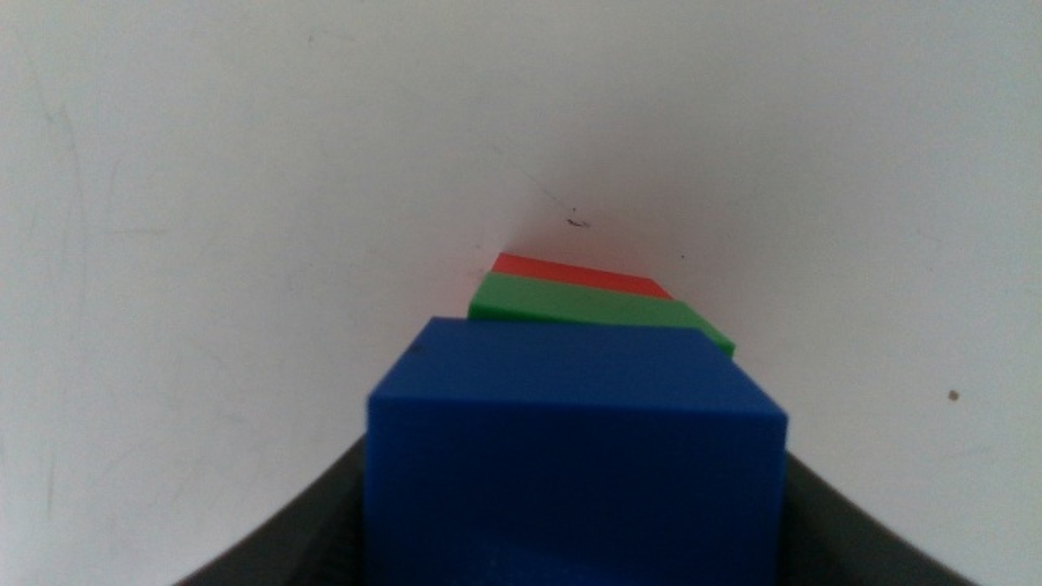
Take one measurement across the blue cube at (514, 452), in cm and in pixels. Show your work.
Physical size ≈ 5.1 cm
Edges: (365, 452), (785, 452)
Size in pixels = 785 - 365 = 420 px
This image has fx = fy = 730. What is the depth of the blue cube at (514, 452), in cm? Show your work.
Distance = focal length × physical size / size in pixels = 730 × 5.1 / 420 = 8.9 cm
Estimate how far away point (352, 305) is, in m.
0.234
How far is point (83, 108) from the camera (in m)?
0.227
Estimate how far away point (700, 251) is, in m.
0.230
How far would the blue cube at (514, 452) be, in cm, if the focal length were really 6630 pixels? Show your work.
Distance = focal length × physical size / size in pixels = 6630 × 5.1 / 420 = 80.5 cm
